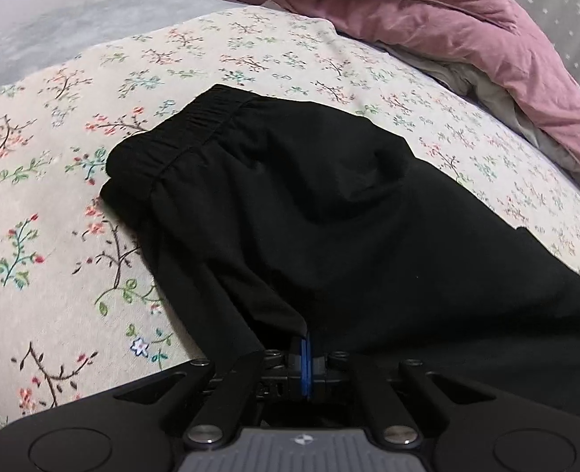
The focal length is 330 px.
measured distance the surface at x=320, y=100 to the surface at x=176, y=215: 229 millimetres.
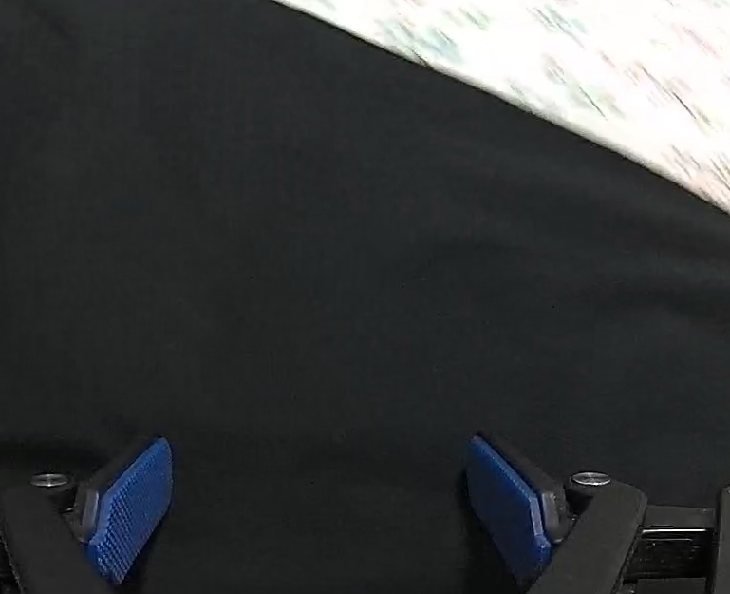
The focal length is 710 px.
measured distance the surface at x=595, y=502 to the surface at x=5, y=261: 152 millimetres.
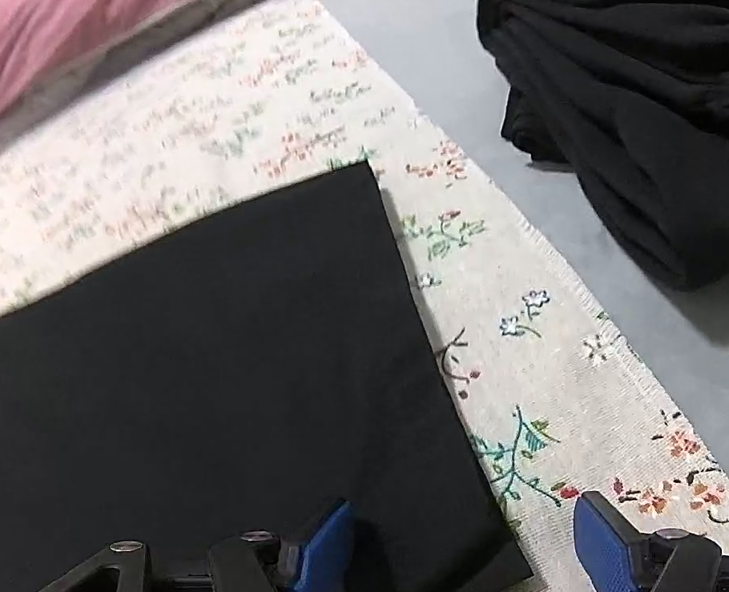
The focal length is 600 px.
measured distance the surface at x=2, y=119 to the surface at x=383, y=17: 578 millimetres.
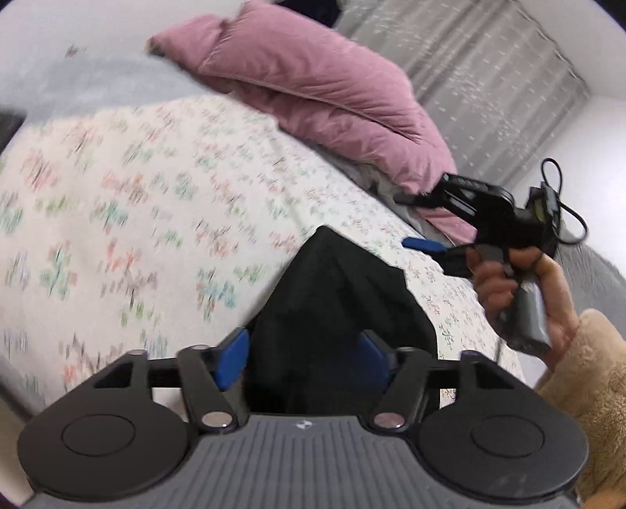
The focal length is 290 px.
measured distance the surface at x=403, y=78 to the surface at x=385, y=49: 1560 millimetres.
